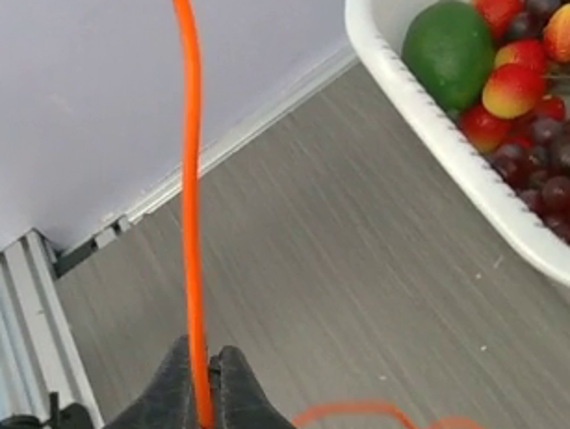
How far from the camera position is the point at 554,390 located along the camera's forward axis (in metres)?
0.480

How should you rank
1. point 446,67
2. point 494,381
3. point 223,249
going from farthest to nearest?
point 223,249
point 446,67
point 494,381

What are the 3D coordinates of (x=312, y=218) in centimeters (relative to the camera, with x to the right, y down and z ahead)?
(2.2, 0.4, 61.8)

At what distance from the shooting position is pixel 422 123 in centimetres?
43.8

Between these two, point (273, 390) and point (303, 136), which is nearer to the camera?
point (273, 390)

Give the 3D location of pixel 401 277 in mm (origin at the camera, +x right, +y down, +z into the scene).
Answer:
(88, 49, 560)

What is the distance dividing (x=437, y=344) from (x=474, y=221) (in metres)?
0.100

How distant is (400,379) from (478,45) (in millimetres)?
243

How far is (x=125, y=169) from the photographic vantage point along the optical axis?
0.745m

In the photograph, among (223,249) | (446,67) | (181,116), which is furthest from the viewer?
(181,116)

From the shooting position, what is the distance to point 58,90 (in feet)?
2.120

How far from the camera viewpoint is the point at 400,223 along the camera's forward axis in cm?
58.4

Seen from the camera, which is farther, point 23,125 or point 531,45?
point 23,125

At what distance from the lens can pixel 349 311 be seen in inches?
22.14

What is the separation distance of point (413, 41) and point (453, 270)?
6.69 inches

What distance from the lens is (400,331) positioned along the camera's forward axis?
1.769 feet

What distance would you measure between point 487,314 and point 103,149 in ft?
1.304

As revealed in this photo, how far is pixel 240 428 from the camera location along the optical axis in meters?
0.095

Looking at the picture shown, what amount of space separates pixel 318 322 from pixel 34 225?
1.118 ft

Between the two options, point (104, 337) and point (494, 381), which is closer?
point (494, 381)

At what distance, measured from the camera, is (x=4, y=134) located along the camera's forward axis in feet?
2.128

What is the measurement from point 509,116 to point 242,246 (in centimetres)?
23.9

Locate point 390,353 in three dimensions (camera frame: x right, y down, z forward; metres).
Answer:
(0.077, 0.102, 0.533)
